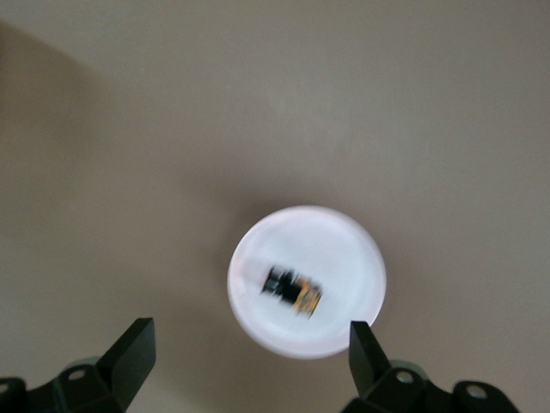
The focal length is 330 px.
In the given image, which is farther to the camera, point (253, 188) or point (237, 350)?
point (237, 350)

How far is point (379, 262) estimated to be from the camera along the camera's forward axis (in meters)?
0.385

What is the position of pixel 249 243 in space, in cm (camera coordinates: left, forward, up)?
(3.3, 40.3, -4.3)

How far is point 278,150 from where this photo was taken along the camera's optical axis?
15.49 inches

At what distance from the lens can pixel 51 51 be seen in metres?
0.408

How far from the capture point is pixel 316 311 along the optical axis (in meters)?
0.411

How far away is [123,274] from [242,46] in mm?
323

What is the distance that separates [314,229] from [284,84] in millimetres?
171

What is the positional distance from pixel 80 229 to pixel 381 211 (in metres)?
0.387

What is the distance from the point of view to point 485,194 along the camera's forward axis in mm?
374

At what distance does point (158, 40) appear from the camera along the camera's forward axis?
1.284ft

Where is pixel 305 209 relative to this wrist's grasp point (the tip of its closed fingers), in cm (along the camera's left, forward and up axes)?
(-4.4, 22.4, 5.8)

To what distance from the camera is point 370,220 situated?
1.288ft

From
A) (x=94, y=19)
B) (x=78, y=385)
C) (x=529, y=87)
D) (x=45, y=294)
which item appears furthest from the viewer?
(x=45, y=294)

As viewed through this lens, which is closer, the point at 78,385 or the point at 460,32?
the point at 78,385

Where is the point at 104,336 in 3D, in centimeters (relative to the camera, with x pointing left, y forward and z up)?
(23.8, 45.4, -17.7)

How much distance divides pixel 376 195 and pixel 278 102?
157mm

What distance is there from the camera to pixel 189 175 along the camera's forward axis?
16.13 inches

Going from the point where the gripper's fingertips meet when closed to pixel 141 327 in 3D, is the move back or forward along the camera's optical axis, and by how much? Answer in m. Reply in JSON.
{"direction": "back", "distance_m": 0.027}

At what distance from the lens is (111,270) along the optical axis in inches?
17.31

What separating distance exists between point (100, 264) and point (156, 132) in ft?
0.631

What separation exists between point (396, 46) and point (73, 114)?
39.7cm

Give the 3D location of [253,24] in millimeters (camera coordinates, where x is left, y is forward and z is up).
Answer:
(28, 377, 209)

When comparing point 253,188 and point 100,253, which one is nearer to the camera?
point 253,188

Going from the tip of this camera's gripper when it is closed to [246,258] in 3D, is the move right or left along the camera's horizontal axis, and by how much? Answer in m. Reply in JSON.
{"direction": "left", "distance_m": 0.027}

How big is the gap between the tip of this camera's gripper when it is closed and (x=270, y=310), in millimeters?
262

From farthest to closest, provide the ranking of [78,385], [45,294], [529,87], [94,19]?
[45,294]
[94,19]
[529,87]
[78,385]
